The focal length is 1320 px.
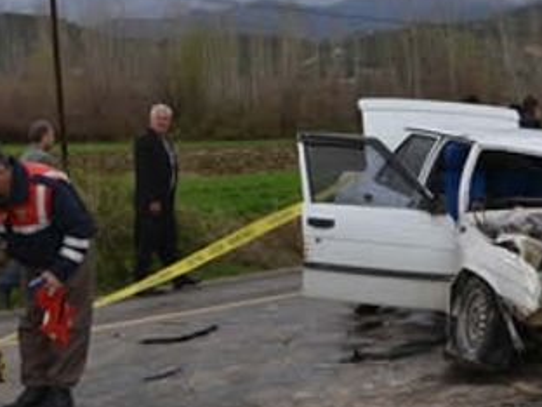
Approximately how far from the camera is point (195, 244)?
1713 centimetres

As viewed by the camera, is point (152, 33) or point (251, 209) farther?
point (152, 33)

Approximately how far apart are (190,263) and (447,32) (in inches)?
2229

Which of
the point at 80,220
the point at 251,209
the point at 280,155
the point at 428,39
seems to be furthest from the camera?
the point at 428,39

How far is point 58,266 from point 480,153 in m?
3.60

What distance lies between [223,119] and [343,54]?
8979mm

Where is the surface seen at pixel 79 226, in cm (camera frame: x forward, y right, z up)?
(780, -113, -14)

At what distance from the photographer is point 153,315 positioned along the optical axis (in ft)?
40.0

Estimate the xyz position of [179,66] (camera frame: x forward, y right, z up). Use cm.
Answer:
(7242, -502, 751)

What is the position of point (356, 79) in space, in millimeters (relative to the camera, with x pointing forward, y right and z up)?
(71374, 4683, 6763)

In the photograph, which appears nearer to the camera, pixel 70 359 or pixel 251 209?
pixel 70 359

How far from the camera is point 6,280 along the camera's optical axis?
12.8m

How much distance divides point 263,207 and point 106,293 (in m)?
6.69

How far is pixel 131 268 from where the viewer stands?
1590cm

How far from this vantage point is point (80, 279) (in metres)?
8.02

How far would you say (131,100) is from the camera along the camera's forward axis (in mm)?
70917

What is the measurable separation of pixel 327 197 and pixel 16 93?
65.3 metres

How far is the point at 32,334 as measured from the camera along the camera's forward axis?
796cm

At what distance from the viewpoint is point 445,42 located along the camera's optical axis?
67.2 m

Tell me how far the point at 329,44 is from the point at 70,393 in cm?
6762

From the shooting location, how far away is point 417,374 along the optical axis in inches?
335

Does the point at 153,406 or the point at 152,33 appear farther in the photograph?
the point at 152,33

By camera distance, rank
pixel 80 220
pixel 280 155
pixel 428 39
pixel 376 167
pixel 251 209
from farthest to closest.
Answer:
pixel 428 39, pixel 280 155, pixel 251 209, pixel 376 167, pixel 80 220
